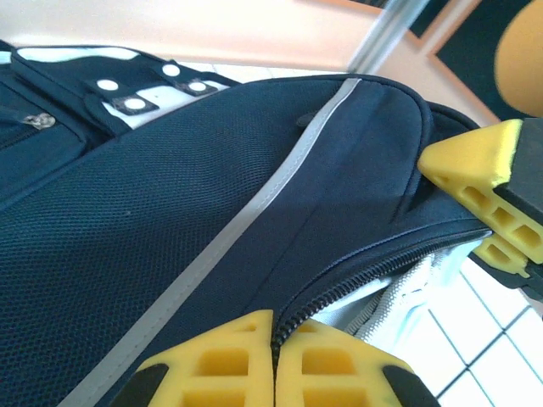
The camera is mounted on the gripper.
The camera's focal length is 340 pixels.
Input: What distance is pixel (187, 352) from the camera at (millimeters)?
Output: 69 mm
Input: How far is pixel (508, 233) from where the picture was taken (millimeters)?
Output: 140 mm
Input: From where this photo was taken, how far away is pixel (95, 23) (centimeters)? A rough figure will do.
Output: 40 cm
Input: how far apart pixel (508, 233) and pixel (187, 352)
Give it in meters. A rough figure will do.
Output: 0.14 m
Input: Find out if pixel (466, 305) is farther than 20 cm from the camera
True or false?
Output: true
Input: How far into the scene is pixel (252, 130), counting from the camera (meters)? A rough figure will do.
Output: 0.24 m
